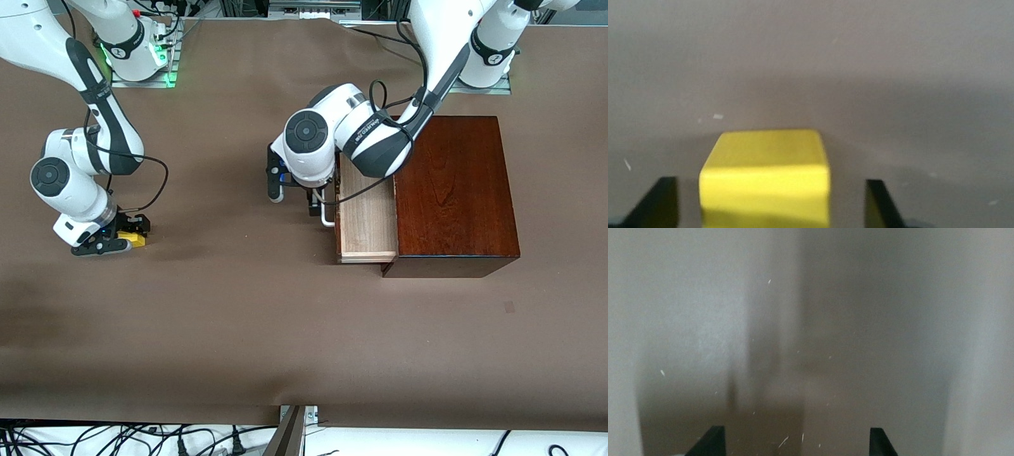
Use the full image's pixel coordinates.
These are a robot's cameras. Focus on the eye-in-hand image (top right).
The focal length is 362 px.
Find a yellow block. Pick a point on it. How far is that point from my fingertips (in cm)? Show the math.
Where the fingertips would meet: pixel (774, 192), depth: about 16.4 cm
Yellow block: pixel (765, 205), depth: about 13.3 cm
Forward = object depth - fingertip depth = 13.3 - 16.4 = -3.1 cm
Right of the fingertips: about -0.1 cm
Down from the fingertips: about -0.6 cm
Total distance = sqrt(forward^2 + right^2 + down^2) = sqrt((-3.1)^2 + (-0.1)^2 + (-0.6)^2) = 3.2 cm
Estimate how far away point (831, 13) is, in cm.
17.6
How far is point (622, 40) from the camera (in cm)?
17.6
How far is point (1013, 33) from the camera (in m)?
0.178
